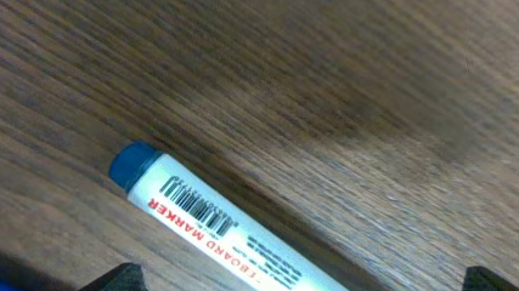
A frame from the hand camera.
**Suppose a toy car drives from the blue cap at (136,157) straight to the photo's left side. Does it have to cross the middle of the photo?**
no

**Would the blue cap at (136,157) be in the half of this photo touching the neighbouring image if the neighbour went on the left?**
yes

